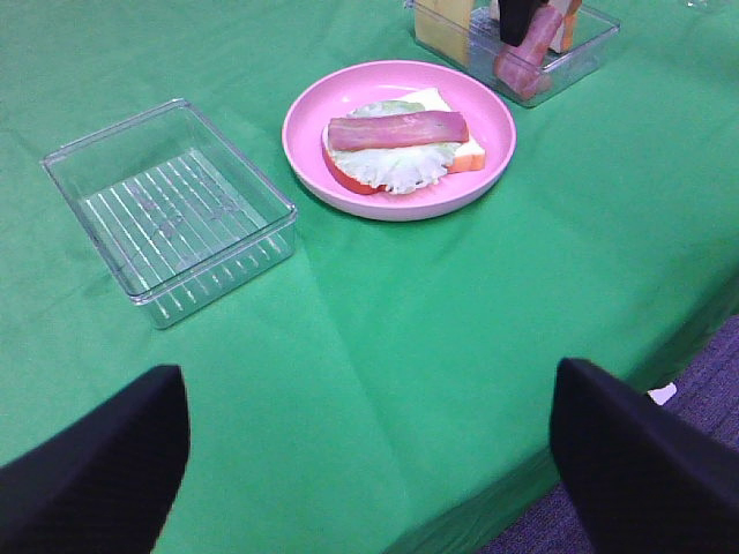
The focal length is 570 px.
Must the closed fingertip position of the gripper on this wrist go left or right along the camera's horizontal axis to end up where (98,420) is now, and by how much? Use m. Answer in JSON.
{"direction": "left", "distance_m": 0.043}

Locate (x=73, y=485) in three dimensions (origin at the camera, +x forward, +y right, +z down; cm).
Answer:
(7.6, -3.9, 3.1)

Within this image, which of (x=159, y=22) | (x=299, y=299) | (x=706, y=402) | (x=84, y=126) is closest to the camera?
(x=299, y=299)

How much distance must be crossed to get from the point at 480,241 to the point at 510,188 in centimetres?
7.1

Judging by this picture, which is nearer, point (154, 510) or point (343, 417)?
point (154, 510)

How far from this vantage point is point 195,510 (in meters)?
0.339

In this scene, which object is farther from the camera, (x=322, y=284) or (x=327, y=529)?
(x=322, y=284)

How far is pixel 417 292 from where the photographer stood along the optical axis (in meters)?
0.437

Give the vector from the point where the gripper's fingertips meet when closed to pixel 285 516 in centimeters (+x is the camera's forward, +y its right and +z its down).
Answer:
(21.5, -4.8, 12.3)

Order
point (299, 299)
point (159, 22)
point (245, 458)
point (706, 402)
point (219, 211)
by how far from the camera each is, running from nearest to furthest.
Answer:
point (245, 458), point (299, 299), point (219, 211), point (159, 22), point (706, 402)

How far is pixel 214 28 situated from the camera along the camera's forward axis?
2.298 ft

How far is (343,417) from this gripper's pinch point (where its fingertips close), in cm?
26.6

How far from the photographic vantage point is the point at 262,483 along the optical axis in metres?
0.349

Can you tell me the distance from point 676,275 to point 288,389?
1.011 feet

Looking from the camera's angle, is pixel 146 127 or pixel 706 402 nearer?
pixel 146 127

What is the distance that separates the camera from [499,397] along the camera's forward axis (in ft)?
1.254

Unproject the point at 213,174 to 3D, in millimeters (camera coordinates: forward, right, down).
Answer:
(526, -142, -71)

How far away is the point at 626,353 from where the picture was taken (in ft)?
1.322

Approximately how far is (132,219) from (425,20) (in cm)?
38.0

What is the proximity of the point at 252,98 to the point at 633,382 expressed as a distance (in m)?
0.447

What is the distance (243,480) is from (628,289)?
30.9cm

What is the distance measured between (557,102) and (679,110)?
11.9 cm

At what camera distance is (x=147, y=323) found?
42.4 centimetres

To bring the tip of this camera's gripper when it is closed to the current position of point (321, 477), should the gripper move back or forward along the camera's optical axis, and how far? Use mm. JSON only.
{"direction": "forward", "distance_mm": 229}

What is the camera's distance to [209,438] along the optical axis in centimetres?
36.7

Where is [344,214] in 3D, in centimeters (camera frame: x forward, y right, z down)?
(49.2, -2.0, -3.3)

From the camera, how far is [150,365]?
40.2 centimetres
